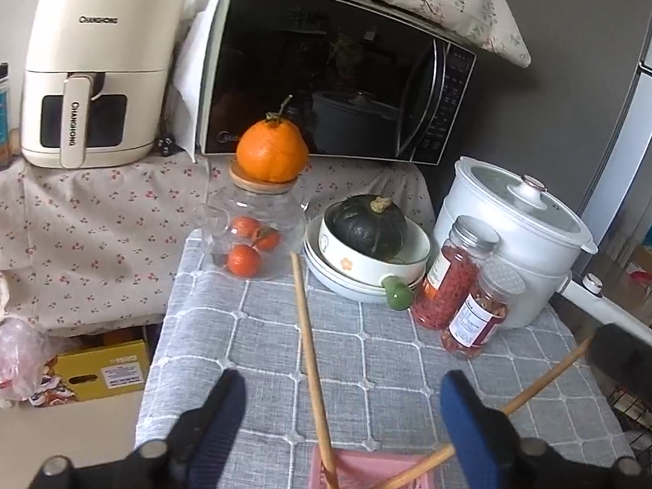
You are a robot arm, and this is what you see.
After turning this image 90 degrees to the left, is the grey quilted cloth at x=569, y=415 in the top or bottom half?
top
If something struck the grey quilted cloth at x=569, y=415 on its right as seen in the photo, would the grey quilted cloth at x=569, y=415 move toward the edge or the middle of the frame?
the middle
